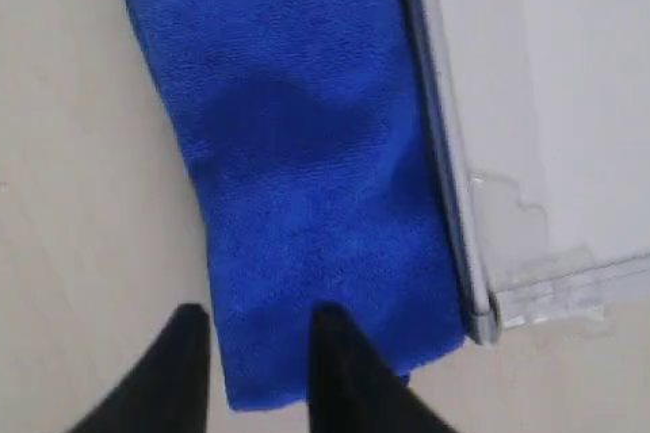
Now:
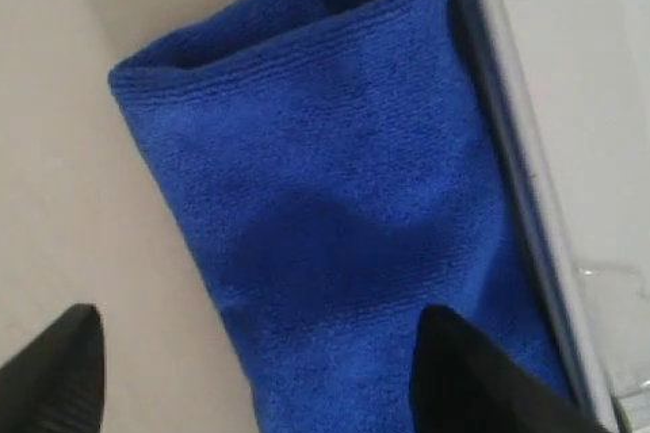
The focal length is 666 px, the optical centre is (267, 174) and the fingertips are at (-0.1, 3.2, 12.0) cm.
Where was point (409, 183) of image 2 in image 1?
[347, 68]
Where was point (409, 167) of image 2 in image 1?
[348, 54]
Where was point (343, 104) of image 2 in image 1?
out of view
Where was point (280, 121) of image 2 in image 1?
[254, 4]
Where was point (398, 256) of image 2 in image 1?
[333, 126]
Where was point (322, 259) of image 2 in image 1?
[275, 124]
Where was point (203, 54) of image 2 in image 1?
out of view
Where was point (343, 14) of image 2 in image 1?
out of view
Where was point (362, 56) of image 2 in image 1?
out of view
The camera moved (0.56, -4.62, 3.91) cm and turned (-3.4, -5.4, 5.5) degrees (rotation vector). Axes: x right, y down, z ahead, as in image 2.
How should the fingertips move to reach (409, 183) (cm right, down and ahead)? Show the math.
Same point in image 1: (347, 68)
Lens distortion: small
Corrected for the turn = (347, 68) rotated by (3.4, 5.4, -5.5) degrees = (400, 15)
Parallax in y = 15 - 183 = -168 px
Pixels from centre = 15 - 174 = -159 px
Depth = (focal length * move down - pixels from centre * move ahead) / parallax = (666 * (-4.62) - (-159) * 3.91) / (-168) = (-3076.92 - (-621.69)) / (-168) = -2455.23 / (-168) = 14.6 cm
Right of the camera = (x - centre x) * depth / focal length = (409 - 267) * 14.6 / 666 = 3.1 cm
Down from the camera = (y - centre y) * depth / focal length = (183 - 174) * 14.6 / 666 = 0.2 cm
From the fingertips = (right, down, depth) - fingertips = (3.1, 0.2, 14.6) - (-0.1, 3.2, 12.0) = (3.2, -3.0, 2.6) cm
Between the fingers? no
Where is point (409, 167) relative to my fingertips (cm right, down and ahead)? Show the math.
Same point in image 1: (348, 54)
Lens distortion: small
Corrected for the turn = (348, 54) rotated by (3.4, 5.4, -5.5) degrees = (400, 0)
Parallax in y = 0 - 167 = -167 px
Pixels from centre = 0 - 174 = -174 px
Depth = (focal length * move down - pixels from centre * move ahead) / parallax = (666 * (-4.62) - (-174) * 3.91) / (-167) = (-3076.92 - (-680.34)) / (-167) = -2396.58 / (-167) = 14.4 cm
Right of the camera = (x - centre x) * depth / focal length = (409 - 267) * 14.4 / 666 = 3.1 cm
Down from the camera = (y - centre y) * depth / focal length = (167 - 174) * 14.4 / 666 = -0.2 cm
From the fingertips = (right, down, depth) - fingertips = (3.1, -0.2, 14.4) - (-0.1, 3.2, 12.0) = (3.2, -3.4, 2.4) cm
Between the fingers? no
